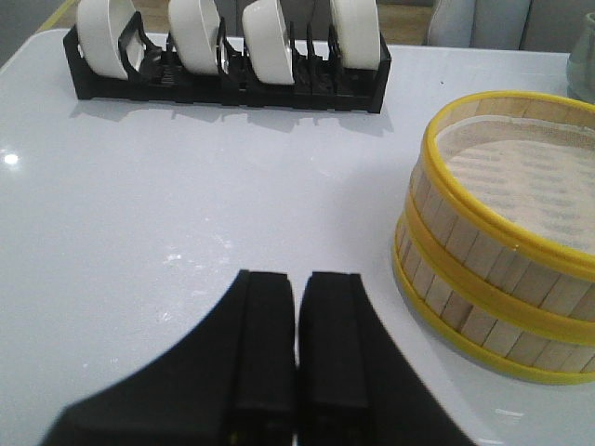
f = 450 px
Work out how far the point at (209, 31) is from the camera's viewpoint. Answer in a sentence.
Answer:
Looking through the camera, the point at (209, 31) is about 23.2 inches away.
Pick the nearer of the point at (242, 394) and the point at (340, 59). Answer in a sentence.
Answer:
Between the point at (242, 394) and the point at (340, 59), the one closer to the camera is the point at (242, 394).
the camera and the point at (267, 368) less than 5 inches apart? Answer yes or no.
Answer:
yes
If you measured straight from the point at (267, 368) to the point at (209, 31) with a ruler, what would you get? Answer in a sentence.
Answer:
The point at (267, 368) and the point at (209, 31) are 22.7 inches apart.
